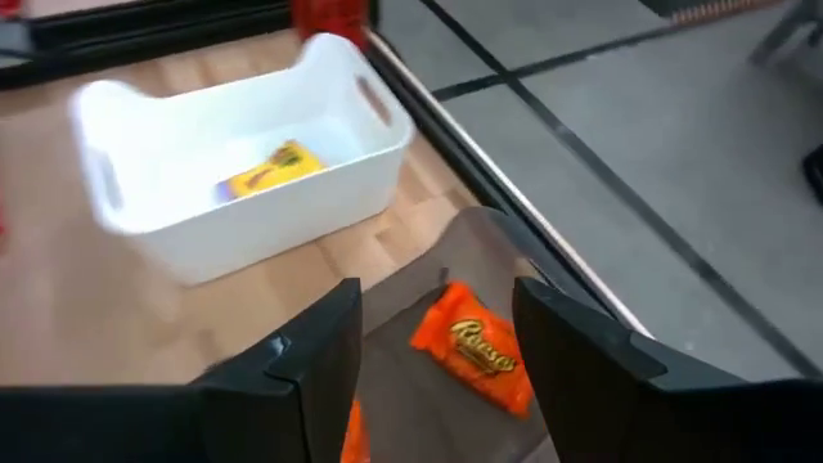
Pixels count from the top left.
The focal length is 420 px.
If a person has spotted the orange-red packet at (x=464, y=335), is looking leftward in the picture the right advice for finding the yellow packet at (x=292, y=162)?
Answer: yes
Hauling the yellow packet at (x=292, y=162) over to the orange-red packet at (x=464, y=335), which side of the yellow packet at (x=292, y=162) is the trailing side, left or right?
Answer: left
